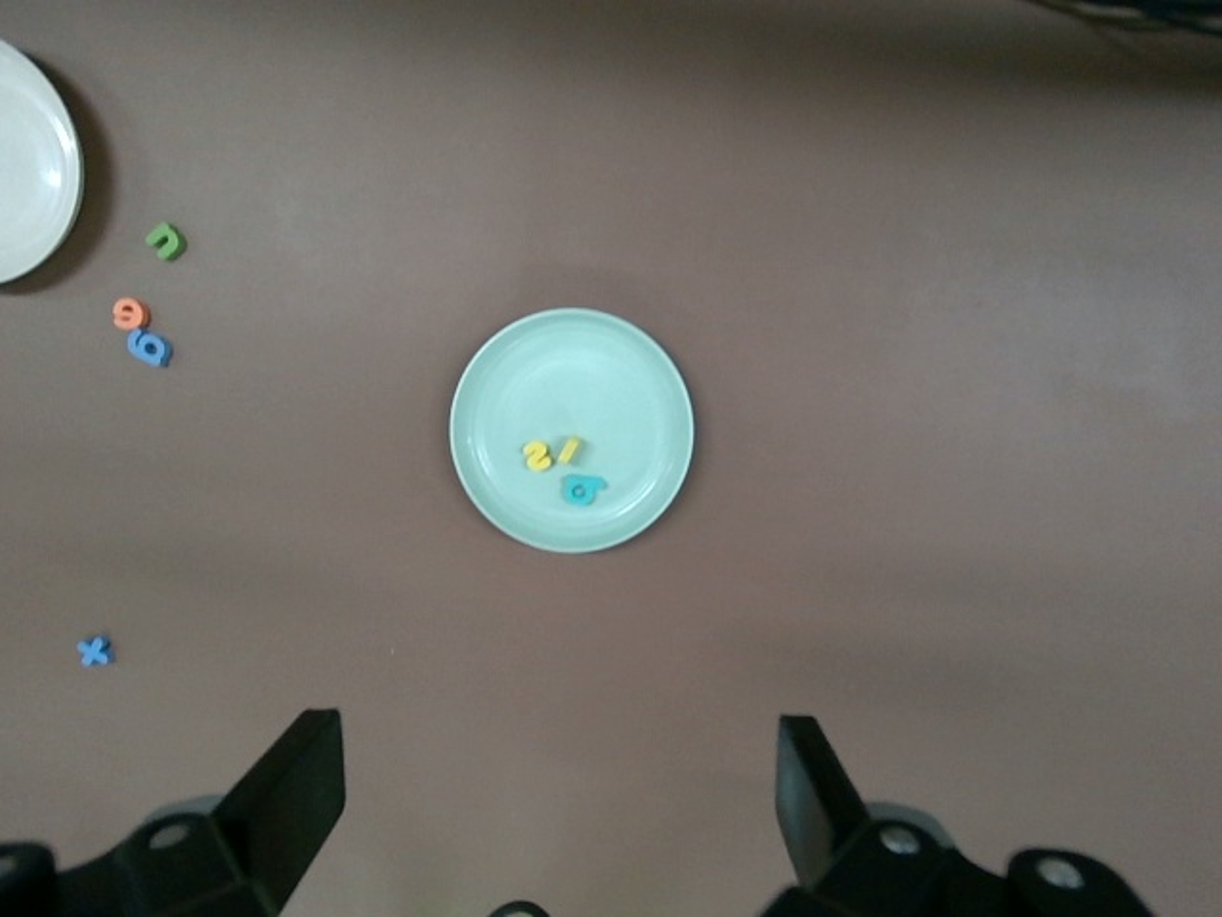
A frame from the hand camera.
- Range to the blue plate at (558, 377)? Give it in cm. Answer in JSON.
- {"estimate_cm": 61.7}
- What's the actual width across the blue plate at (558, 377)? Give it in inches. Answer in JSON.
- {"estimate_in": 7.9}
